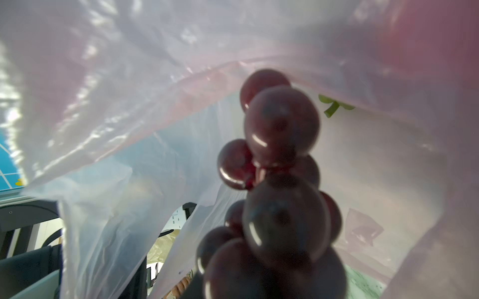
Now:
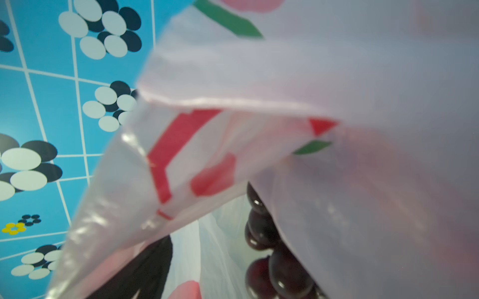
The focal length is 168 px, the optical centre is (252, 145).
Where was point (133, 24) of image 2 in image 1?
out of view
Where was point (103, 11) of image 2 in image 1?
out of view
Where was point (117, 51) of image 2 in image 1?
out of view
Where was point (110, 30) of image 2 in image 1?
out of view
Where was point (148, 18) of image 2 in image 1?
out of view
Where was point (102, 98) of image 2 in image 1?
out of view
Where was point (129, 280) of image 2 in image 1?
on the gripper
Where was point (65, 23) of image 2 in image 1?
out of view
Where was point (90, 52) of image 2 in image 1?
out of view
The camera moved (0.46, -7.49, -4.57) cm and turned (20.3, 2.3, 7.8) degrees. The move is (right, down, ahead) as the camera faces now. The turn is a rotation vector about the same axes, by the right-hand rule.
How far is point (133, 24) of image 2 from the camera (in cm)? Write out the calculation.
Match in image 1: out of view, so can't triangulate
Depth ≈ 32.9 cm
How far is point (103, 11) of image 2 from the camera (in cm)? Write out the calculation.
Match in image 1: out of view, so can't triangulate
Depth ≈ 30.3 cm
